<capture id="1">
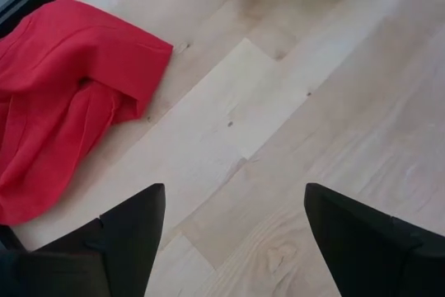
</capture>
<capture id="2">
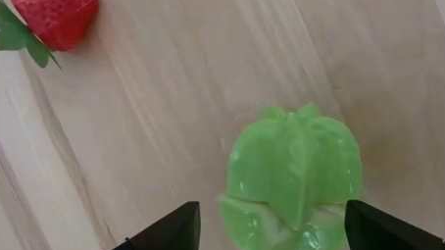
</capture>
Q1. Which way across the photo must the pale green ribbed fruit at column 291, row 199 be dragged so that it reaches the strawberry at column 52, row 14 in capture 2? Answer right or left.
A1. left

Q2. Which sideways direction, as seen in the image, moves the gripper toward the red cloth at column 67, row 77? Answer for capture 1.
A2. left

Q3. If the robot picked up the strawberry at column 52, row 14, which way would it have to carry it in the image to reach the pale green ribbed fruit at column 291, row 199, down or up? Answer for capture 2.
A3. down

